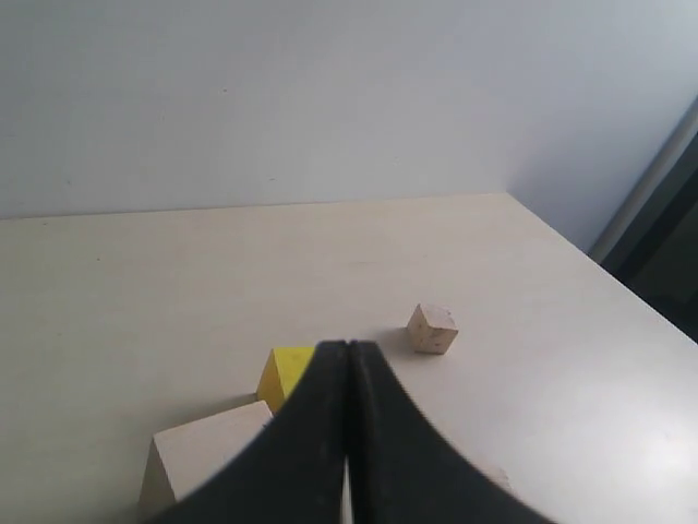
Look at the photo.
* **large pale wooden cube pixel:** 202,452
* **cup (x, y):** No cup in view
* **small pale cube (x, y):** 432,330
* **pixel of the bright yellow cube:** 285,373
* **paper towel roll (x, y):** No paper towel roll visible
